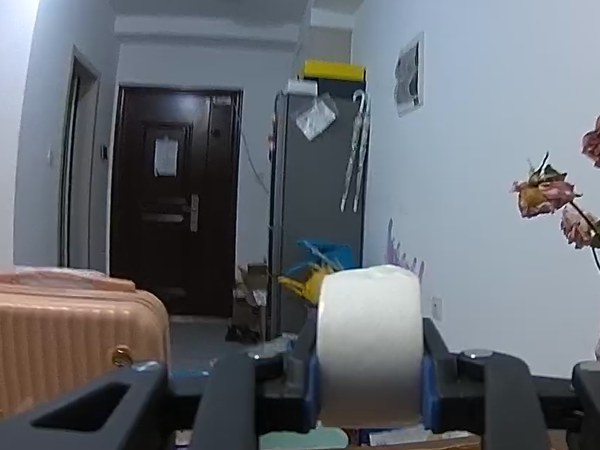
### Which is closer to the camera if you compare the white roll and the pink suitcase? Reply in plain English.
From the camera's viewpoint, the closer of the white roll and the pink suitcase is the white roll.

